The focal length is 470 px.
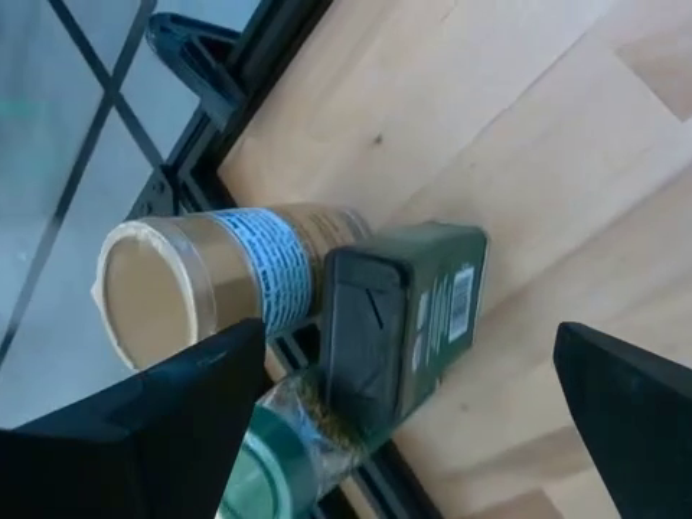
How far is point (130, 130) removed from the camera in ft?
5.781

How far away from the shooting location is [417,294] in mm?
150

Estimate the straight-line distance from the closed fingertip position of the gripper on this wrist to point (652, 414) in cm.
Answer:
5.1

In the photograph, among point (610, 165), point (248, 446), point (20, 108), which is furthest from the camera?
point (20, 108)

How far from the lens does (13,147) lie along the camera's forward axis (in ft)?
7.657

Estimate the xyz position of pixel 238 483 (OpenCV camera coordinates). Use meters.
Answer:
(-0.037, 0.077, 0.159)

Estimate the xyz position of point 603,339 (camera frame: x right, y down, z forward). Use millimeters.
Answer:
(51, 16, 91)

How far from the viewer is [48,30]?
198.0 centimetres

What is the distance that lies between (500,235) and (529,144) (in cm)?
4.0

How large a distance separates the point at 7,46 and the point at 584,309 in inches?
109.77

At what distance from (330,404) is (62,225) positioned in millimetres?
2400

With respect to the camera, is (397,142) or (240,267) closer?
(240,267)

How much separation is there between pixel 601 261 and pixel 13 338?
3.257 meters

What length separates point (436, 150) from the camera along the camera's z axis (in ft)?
0.711

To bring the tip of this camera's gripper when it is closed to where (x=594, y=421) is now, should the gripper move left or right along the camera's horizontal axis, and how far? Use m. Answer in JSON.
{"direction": "right", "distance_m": 0.035}

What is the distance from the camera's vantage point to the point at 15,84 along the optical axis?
2.217 metres

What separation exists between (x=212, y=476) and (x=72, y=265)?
2431mm

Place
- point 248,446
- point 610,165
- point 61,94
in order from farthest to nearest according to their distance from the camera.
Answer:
point 61,94, point 610,165, point 248,446

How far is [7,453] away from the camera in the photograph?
0.044m

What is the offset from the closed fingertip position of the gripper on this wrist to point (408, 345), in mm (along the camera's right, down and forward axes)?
(8, 8, 44)

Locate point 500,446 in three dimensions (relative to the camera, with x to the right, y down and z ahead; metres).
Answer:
(0.075, 0.090, 0.222)

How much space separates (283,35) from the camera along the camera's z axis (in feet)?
0.787

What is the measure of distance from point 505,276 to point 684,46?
0.106 m

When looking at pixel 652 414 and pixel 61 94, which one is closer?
pixel 652 414

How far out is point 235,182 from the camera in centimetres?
29.4

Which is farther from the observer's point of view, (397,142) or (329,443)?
(397,142)

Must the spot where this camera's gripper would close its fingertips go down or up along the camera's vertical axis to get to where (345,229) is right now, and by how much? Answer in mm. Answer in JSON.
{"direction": "up", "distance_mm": 35}
